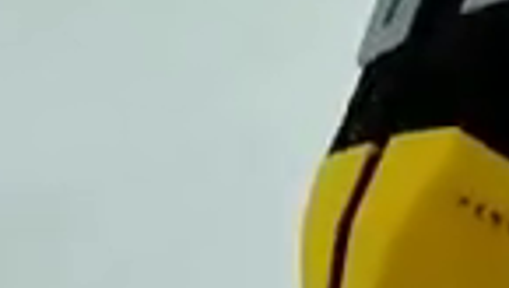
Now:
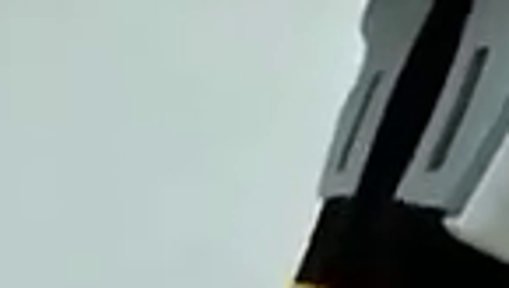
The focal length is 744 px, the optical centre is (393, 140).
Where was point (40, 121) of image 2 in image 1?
[48, 37]
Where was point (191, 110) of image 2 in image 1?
[208, 28]
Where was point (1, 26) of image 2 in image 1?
out of view
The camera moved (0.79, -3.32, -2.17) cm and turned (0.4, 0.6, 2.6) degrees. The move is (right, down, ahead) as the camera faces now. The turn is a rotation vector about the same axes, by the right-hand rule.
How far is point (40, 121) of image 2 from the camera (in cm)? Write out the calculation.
In image 1: (48, 37)
Lens distortion: too large to triangulate
Depth ≈ 38.1 cm
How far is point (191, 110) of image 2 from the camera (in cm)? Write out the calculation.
In image 1: (208, 28)
Lens distortion: too large to triangulate
Depth ≈ 37.8 cm
